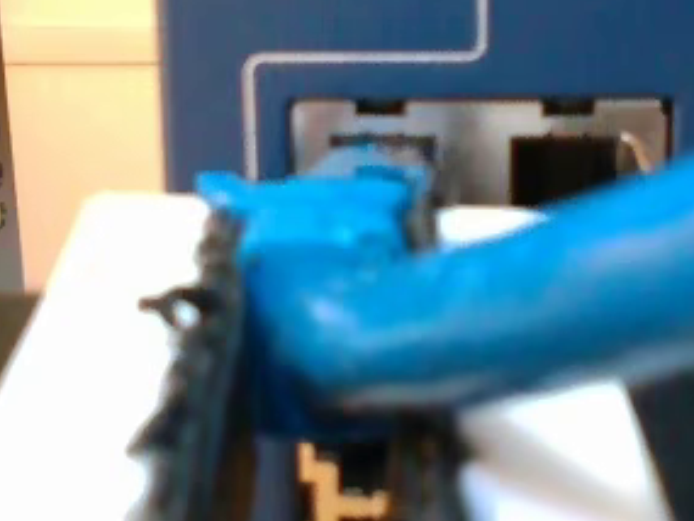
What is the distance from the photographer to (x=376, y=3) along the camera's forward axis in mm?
97

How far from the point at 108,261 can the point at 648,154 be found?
3.6 centimetres

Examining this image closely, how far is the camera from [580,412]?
8.2 cm

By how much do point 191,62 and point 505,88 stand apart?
0.021 meters

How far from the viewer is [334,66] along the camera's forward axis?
0.325 feet

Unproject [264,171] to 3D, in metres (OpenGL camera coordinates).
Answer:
(-0.006, 0.006, -0.102)

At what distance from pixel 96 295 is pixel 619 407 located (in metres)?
0.033

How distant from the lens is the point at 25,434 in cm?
7.9

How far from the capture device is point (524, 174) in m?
0.100

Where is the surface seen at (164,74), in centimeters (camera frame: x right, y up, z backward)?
(-1.3, 1.3, -10.2)

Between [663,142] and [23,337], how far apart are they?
0.141 feet

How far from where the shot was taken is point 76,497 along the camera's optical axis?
74 mm

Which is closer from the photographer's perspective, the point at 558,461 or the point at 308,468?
the point at 558,461

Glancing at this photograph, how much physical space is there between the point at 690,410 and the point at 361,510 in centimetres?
3.2

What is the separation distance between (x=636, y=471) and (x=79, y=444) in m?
0.029

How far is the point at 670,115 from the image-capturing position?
9.8cm

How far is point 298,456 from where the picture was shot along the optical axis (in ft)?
0.350

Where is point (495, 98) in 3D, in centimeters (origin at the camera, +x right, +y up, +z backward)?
(1.0, 1.1, -9.8)

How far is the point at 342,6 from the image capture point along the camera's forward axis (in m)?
0.098
